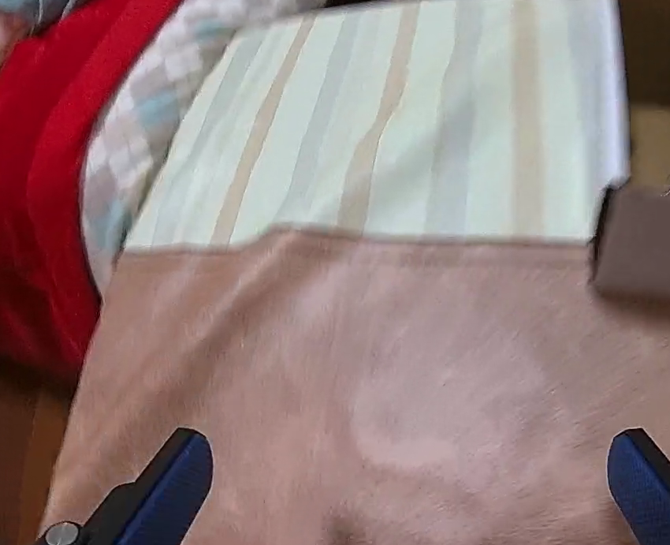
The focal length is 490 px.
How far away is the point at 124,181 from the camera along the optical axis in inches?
11.66

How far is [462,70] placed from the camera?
25.4 cm

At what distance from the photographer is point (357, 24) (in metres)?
0.317

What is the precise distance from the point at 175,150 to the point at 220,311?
0.468 ft

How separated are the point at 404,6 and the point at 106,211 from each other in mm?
250

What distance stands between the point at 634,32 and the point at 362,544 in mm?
251

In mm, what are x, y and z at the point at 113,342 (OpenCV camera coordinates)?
(-126, 38, 250)

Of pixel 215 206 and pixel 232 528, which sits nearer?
pixel 232 528

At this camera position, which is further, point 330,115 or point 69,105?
point 69,105

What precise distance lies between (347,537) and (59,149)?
0.292 m

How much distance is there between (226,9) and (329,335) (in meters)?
0.320

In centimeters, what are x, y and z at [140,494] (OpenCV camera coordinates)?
(-3.9, 4.2, 8.2)

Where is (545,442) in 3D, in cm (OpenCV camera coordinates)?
(7.5, 6.2, 15.5)

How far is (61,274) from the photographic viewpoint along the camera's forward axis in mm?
309

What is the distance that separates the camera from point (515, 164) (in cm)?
21.4

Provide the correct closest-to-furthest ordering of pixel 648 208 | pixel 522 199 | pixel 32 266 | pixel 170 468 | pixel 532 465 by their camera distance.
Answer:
1. pixel 170 468
2. pixel 648 208
3. pixel 532 465
4. pixel 522 199
5. pixel 32 266

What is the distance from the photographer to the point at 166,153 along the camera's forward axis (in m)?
0.314

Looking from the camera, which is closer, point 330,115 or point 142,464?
point 142,464

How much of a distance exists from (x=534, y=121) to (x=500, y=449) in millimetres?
161

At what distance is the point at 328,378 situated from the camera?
19.7cm

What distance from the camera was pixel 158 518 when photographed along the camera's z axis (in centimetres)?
8.2

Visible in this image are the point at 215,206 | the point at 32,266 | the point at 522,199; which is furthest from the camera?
the point at 32,266

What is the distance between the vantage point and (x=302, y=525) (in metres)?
0.171
